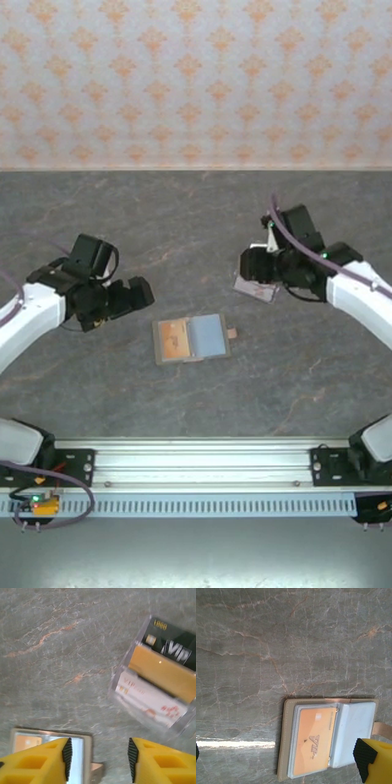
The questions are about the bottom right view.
> Tell me which way, left or right, the TCP should go for the holder at (286, 743). Reply in plain English.
Right, judging by the image.
> Fingertips to the orange credit card at (314, 741): how far, in cm? Reply in plain English.
About 12.3 centimetres from the orange credit card at (314, 741).
> What is the remaining forward travel for the fingers to reach the holder at (286, 743), in cm? Reply in plain English.
I'd say 7.2 centimetres.
